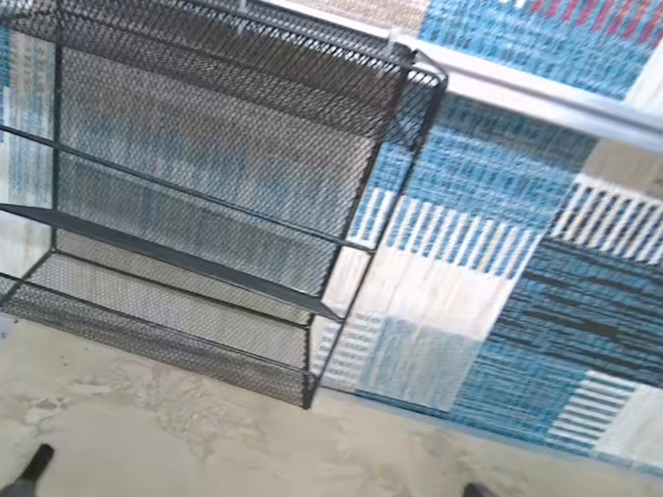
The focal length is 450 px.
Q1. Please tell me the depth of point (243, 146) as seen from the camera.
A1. 48.9 centimetres.

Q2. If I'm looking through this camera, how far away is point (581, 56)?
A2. 48.6 centimetres.

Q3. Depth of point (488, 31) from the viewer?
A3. 46.6 centimetres.

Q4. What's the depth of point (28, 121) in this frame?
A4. 42.7 centimetres.

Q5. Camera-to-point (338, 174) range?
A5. 51.6 centimetres.

